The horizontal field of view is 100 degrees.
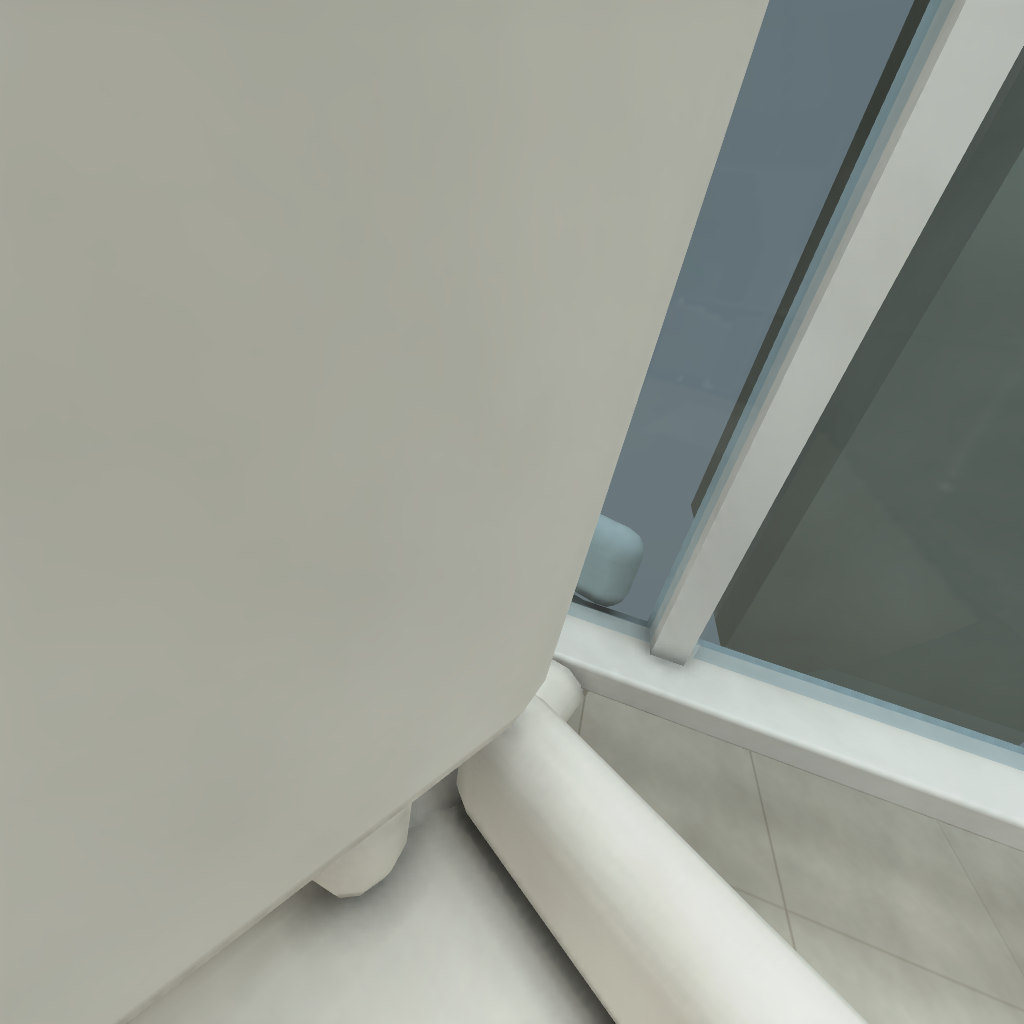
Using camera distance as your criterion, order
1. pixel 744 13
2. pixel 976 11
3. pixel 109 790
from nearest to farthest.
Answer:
pixel 109 790 < pixel 744 13 < pixel 976 11

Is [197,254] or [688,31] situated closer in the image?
[197,254]

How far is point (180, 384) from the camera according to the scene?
9.1 centimetres

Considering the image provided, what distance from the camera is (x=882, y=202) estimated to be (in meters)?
0.44

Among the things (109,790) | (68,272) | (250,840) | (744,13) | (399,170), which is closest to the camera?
(68,272)

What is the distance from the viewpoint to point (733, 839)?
103.3 centimetres

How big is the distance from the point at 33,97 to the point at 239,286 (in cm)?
3.3

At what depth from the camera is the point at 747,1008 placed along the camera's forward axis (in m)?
0.28

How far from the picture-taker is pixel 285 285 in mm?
95

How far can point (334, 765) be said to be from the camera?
194 mm

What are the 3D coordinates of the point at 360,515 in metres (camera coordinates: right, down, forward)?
(-0.050, 0.001, 0.139)

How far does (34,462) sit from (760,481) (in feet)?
2.19

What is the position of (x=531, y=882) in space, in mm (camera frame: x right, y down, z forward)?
(18, 350, 401)

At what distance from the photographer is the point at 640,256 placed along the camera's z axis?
0.17 metres

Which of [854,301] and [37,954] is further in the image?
[854,301]

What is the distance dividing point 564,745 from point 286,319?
425 millimetres

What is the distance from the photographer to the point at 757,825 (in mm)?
1073

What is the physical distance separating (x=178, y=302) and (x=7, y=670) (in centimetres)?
8.9

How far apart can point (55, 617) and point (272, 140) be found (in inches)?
4.39

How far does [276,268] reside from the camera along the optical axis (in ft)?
0.30

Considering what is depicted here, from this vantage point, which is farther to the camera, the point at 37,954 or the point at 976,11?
the point at 976,11

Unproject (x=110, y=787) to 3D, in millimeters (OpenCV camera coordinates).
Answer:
(-117, 80, 123)

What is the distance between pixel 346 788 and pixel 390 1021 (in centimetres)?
31.9
